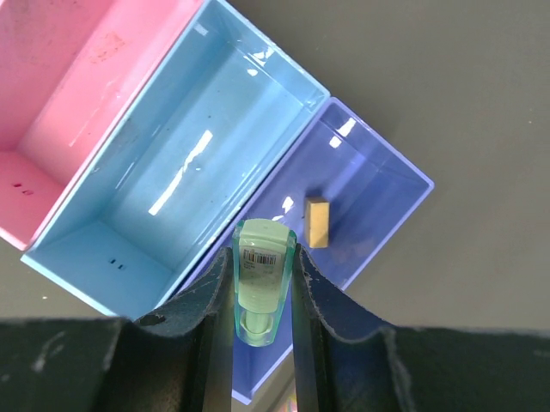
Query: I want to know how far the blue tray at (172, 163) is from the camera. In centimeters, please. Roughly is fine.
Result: It's about 24 centimeters away.
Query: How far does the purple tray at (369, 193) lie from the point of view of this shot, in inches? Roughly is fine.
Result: Its depth is about 9 inches.
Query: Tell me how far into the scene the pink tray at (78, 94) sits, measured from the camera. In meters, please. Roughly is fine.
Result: The camera is 0.23 meters from the pink tray at (78, 94).
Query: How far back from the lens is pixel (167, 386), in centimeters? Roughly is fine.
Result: 5 centimeters, roughly.
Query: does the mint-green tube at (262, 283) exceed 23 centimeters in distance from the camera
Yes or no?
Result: No.
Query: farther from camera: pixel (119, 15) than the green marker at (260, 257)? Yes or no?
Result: Yes.
